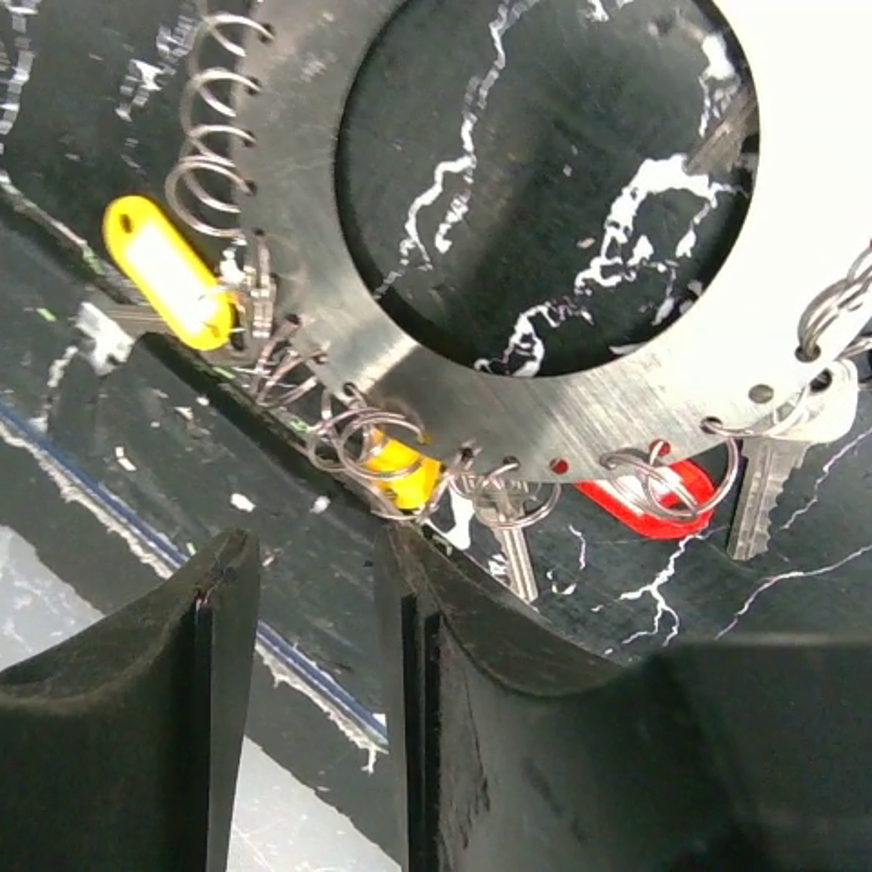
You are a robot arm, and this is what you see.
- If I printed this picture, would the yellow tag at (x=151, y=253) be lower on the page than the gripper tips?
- no
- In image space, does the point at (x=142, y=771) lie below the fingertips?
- yes
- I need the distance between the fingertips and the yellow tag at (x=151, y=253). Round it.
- 9 cm
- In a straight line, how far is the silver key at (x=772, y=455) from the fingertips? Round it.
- 11 cm
